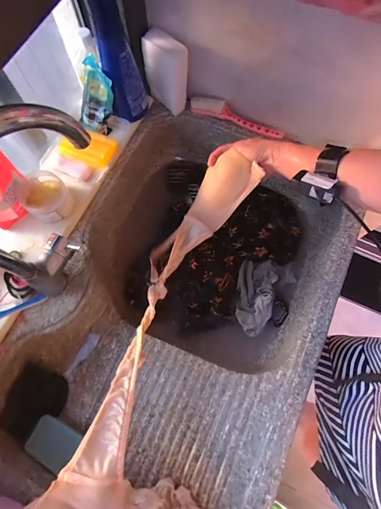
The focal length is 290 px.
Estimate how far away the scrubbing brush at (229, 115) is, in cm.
65.9
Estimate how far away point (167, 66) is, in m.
0.59
